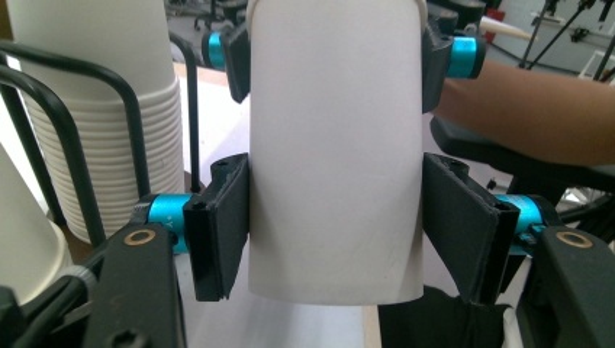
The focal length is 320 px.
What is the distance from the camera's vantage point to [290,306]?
202 millimetres

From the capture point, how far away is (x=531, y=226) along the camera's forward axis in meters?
0.075

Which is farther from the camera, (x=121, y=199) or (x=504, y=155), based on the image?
(x=504, y=155)

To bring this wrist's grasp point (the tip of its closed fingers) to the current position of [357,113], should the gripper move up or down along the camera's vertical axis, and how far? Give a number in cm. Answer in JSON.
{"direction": "up", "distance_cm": 2.3}

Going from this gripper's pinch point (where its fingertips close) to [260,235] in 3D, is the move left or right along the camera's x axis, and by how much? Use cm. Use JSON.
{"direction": "left", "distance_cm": 2.4}

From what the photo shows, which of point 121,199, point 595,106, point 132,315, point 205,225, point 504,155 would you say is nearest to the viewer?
point 132,315

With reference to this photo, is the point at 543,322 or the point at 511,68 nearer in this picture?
the point at 543,322

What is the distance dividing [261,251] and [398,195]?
0.042 metres

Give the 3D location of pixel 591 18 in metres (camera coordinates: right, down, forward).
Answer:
(2.159, -1.174, 2.371)

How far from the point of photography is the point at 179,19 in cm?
309.2

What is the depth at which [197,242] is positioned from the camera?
7.4 cm

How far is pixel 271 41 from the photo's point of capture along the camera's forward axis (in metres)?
0.089

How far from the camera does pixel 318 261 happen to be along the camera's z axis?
8.4 centimetres

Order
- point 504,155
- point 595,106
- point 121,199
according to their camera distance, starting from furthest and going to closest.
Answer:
point 504,155
point 595,106
point 121,199

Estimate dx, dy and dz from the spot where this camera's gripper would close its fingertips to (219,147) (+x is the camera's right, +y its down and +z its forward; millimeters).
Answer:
(-106, -35, 236)

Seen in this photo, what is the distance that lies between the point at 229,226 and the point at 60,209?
7.09 inches

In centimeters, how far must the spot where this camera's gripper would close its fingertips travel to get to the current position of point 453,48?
7.0

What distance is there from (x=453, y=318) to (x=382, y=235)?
1.066 ft

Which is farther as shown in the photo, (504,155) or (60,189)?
(504,155)

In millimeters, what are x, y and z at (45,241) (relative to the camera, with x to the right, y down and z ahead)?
(-110, 29, 132)

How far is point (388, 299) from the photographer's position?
86 millimetres

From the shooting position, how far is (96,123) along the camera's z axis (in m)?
0.150

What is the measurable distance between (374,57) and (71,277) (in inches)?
3.49

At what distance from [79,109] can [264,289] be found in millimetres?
126

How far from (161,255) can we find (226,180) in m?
0.026

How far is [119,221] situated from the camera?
0.606 feet

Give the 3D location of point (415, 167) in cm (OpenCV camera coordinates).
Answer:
(3.2, -0.2, 9.2)
